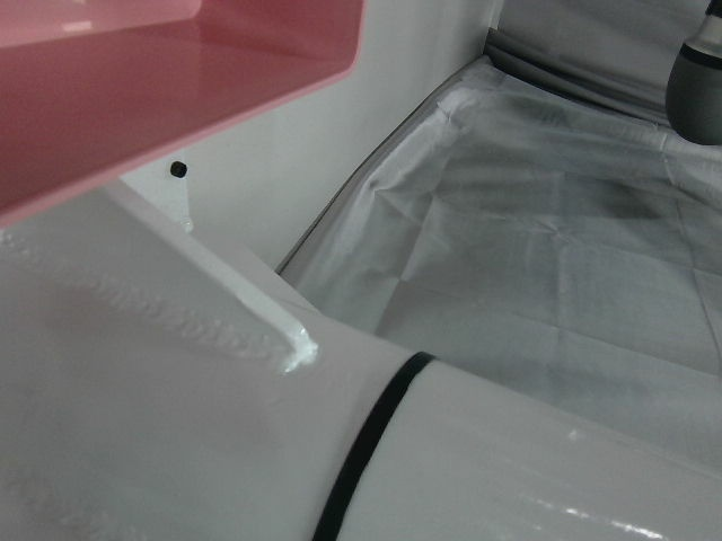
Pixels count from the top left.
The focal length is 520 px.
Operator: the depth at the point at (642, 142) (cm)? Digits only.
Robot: 104.9
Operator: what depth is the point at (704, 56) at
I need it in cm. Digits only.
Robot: 67.1
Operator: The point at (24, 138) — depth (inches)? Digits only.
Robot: 7.1
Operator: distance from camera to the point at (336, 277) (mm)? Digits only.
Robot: 576
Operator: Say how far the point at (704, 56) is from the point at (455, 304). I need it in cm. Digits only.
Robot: 47.2
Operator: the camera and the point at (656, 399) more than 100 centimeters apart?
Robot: no
